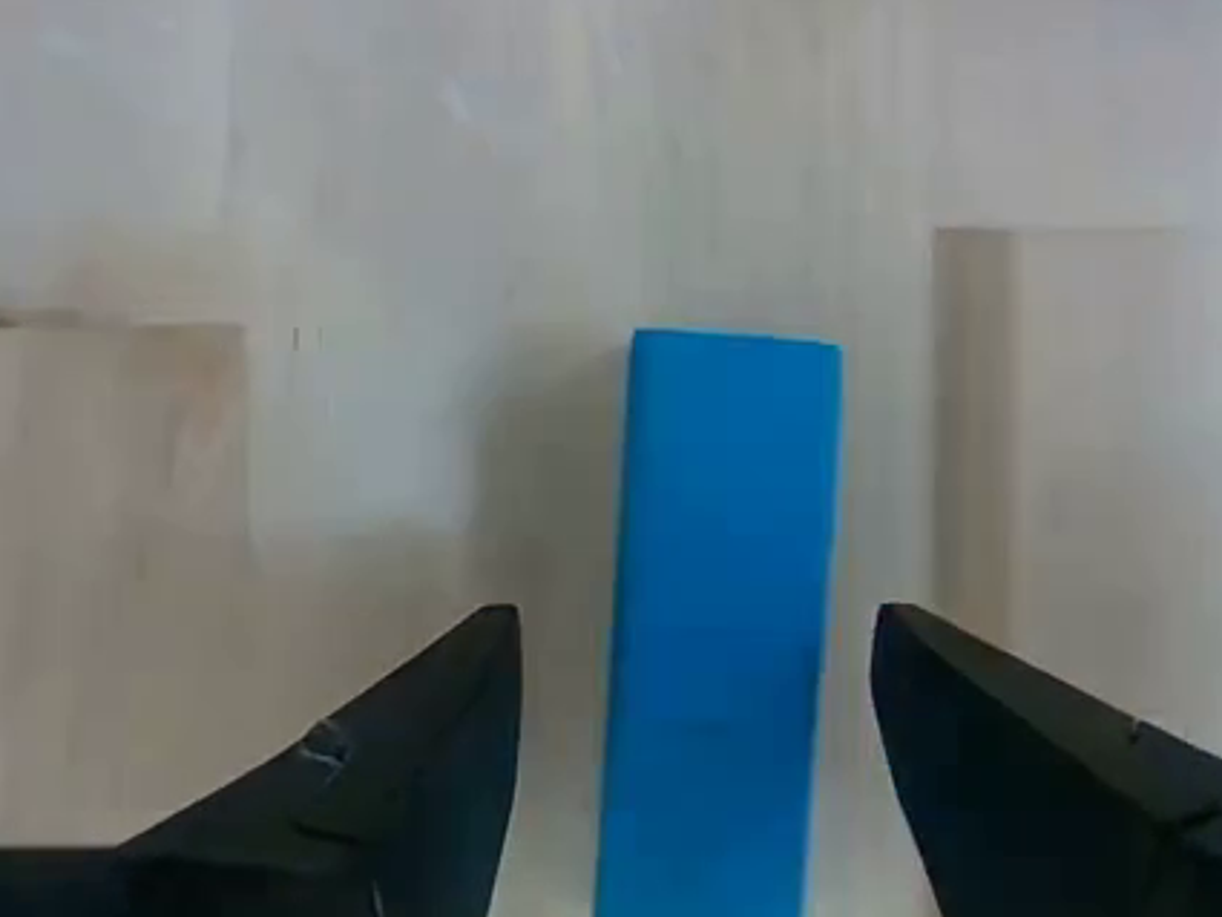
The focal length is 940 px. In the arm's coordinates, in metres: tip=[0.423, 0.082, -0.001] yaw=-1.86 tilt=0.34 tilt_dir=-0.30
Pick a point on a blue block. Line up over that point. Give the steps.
Blue block: pixel (720, 651)
Going straight down, the gripper lands at: (720, 650)
Error right in the image ≈ 0.000 m
Error up in the image ≈ 0.001 m
Image right, in the arm's axes = (cos(yaw), sin(yaw)) = (cos(-1.86), sin(-1.86)) = (-0.285, -0.958)
Image up, in the arm's axes = (-sin(yaw), cos(yaw)) = (0.958, -0.285)
Move = error right × image right + error up × image up = 0.000 × (-0.285, -0.958) + 0.001 × (0.958, -0.285) = (0.001, 0.000) m
Target = tip + move = (0.423, 0.082) + (0.001, 0.000) = (0.424, 0.082) m
Length of the move = √(0.001² + 0.000²) = 0.001 m
Lined up before the move (within 0.02 m)? 0.001 < 0.02, so yes
